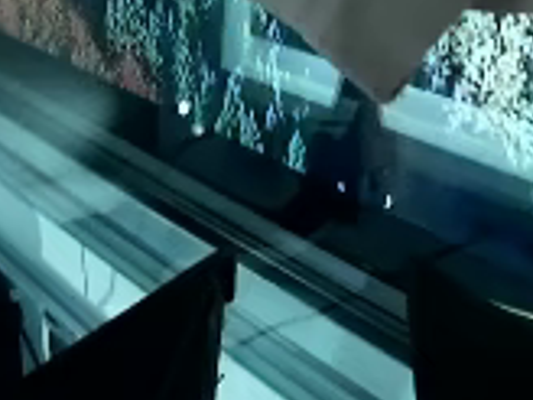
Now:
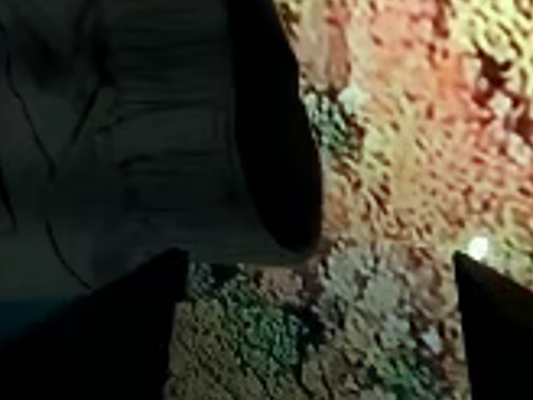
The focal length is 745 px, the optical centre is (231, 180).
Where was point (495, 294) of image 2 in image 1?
on the gripper
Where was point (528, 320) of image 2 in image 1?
on the gripper
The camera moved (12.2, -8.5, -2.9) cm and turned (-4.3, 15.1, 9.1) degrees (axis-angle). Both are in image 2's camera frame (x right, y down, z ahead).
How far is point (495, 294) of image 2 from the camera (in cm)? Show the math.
In image 1: it moves with the camera, so can't triangulate
Depth by eye ≈ 13.8 cm
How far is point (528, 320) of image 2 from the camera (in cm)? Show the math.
In image 1: it moves with the camera, so can't triangulate
Depth by eye ≈ 12.7 cm
